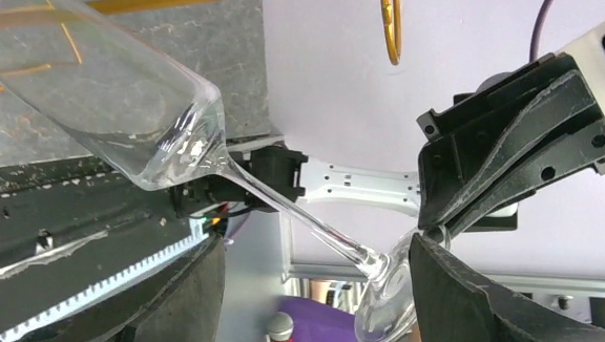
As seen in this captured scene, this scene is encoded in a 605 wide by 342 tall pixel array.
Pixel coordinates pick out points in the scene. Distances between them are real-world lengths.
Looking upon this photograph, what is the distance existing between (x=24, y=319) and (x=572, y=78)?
0.461m

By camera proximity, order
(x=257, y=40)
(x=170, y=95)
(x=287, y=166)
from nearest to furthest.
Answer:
(x=170, y=95), (x=287, y=166), (x=257, y=40)

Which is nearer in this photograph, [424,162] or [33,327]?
[424,162]

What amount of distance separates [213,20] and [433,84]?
1.367 feet

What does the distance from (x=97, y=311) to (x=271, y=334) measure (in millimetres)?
826

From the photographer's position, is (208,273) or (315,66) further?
(315,66)

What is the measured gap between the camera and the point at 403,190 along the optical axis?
62.8 cm

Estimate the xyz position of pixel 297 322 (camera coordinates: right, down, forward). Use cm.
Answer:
(-0.9, 30.7, 90.8)

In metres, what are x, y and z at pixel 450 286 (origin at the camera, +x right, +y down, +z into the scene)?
(0.034, 0.027, 0.102)

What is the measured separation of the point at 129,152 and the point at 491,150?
195 millimetres

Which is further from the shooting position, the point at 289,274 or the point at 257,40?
the point at 289,274

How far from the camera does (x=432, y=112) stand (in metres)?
0.300

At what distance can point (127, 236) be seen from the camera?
528 mm

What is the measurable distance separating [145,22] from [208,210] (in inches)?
10.75

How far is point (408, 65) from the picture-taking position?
87.3 centimetres

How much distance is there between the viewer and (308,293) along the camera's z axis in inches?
43.66

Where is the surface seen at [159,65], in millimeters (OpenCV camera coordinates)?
(-63, -46, 205)

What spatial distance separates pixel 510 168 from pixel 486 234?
26.92 inches

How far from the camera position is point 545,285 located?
83.0 centimetres

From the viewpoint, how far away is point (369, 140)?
3.025ft

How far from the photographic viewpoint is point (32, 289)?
0.411 metres

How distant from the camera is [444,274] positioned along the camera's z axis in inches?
4.20

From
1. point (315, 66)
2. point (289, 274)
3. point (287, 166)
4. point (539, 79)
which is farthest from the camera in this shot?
point (289, 274)
